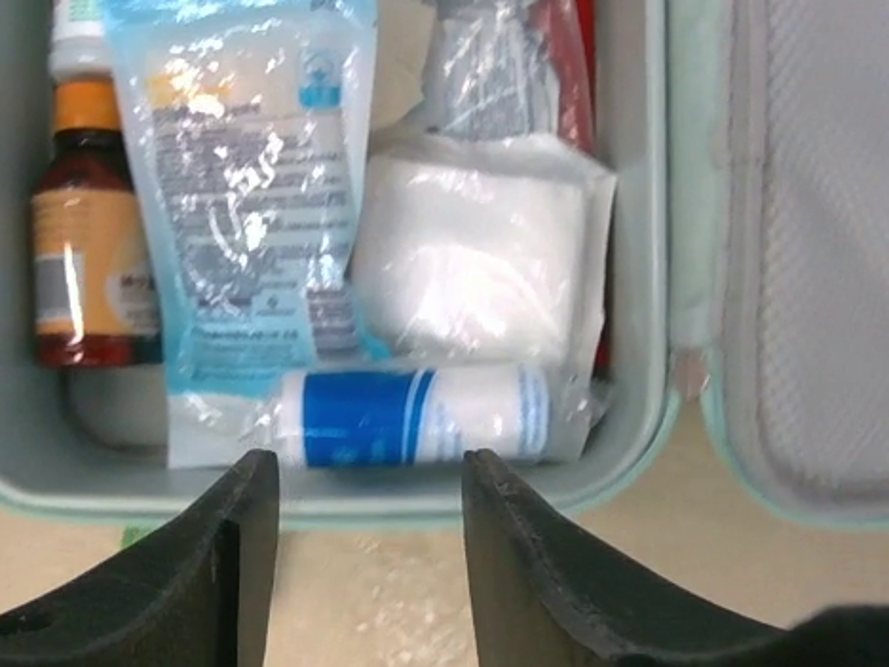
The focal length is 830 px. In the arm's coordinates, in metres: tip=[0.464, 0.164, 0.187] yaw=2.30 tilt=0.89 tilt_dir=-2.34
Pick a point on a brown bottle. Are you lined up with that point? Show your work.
Brown bottle: pixel (92, 257)
Where the gripper would land, going straight down: (405, 430)
Gap right in the picture ≈ -0.107 m
Gap up in the picture ≈ 0.056 m
Picture right, in the arm's axes = (cos(yaw), sin(yaw)) = (cos(2.30), sin(2.30)) = (-0.666, 0.746)
Picture up, in the arm's axes = (-sin(yaw), cos(yaw)) = (-0.746, -0.666)
Move = gap right × picture right + gap up × picture up = -0.107 × (-0.666, 0.746) + 0.056 × (-0.746, -0.666) = (0.029, -0.117) m
New position = tip + move = (0.464, 0.164) + (0.029, -0.117) = (0.493, 0.047) m
Distance to move = √(0.029² + (-0.117)²) = 0.121 m
Lined up (within 0.02 m)? 0.121 ≥ 0.02, so no
